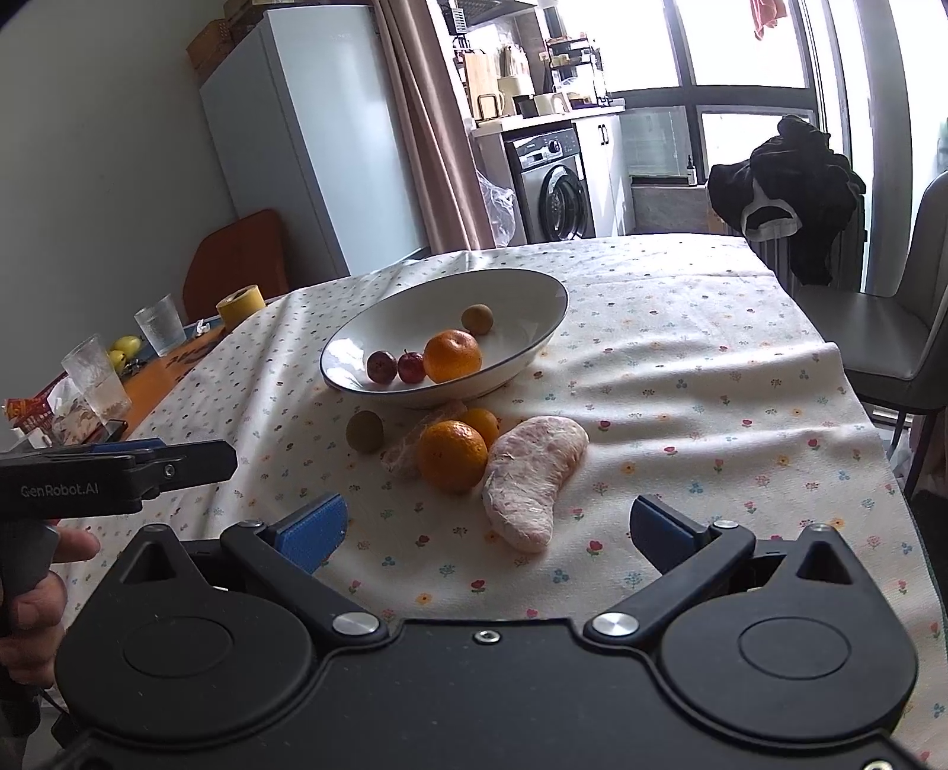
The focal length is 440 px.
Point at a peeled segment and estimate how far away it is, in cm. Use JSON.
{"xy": [531, 461], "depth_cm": 23.5}
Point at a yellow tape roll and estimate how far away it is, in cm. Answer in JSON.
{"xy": [235, 308], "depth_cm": 62.7}
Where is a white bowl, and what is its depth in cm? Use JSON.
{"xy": [528, 303], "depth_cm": 38.3}
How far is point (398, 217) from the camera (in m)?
1.258
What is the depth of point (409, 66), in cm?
107.8
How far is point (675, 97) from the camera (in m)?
2.105
